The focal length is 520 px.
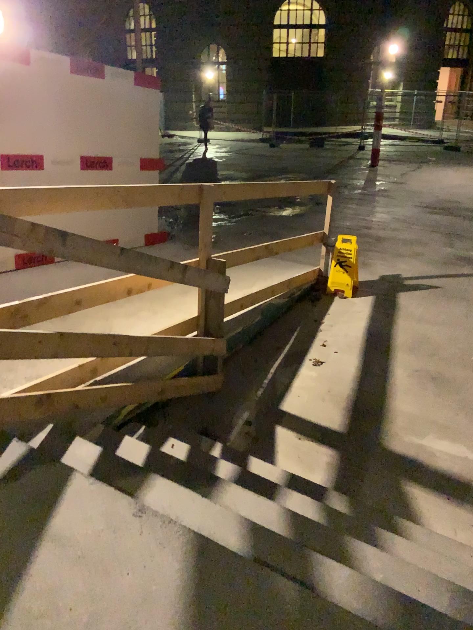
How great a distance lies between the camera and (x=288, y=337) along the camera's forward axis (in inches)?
187

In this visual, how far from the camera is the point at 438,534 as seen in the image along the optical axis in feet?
8.59

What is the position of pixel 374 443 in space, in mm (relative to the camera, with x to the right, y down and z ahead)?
(913, 887, 3432)

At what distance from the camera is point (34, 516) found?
5.79 feet

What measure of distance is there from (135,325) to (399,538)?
2350 millimetres

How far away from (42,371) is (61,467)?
729mm

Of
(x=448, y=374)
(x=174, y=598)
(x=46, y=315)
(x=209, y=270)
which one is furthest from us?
(x=448, y=374)

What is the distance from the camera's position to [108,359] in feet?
9.57

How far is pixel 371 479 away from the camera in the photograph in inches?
122

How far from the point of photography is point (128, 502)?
1.84 m

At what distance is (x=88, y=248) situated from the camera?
2.50 m

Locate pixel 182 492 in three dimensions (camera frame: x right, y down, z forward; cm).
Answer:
(-22, 76, 216)

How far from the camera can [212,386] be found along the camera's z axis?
3830 mm

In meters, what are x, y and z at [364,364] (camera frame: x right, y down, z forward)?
(1.07, 0.47, 4.34)

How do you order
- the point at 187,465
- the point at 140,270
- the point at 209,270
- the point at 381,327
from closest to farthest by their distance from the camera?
the point at 187,465, the point at 140,270, the point at 209,270, the point at 381,327

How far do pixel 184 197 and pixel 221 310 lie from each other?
1142 millimetres

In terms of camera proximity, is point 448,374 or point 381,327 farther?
point 381,327

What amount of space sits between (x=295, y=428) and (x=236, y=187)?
1.88m

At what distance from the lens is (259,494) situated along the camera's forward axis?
7.91 ft

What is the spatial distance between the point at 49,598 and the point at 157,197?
2.22 m

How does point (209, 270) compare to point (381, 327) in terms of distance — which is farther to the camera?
point (381, 327)

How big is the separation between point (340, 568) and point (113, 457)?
3.53 ft
